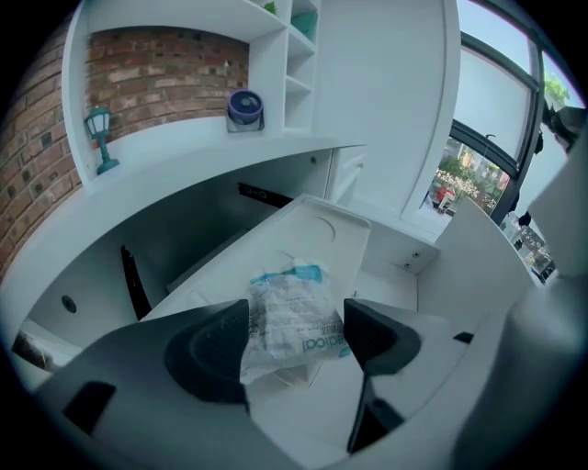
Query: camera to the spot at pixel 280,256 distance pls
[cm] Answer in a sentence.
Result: The spot at pixel 280,256 sits 17 cm from the camera.
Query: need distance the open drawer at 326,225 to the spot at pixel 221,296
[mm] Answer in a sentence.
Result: The spot at pixel 221,296 lies at a distance from the open drawer at 326,225 of about 181 mm.
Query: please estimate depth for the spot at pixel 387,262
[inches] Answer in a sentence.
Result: The spot at pixel 387,262 sits 10 in from the camera.
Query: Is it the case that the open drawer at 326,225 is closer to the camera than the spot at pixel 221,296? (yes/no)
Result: no
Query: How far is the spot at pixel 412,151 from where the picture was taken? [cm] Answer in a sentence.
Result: From the viewpoint of this photo, the spot at pixel 412,151 is 63 cm away.
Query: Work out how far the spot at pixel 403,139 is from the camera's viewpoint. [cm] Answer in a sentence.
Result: The camera is separated from the spot at pixel 403,139 by 61 cm.
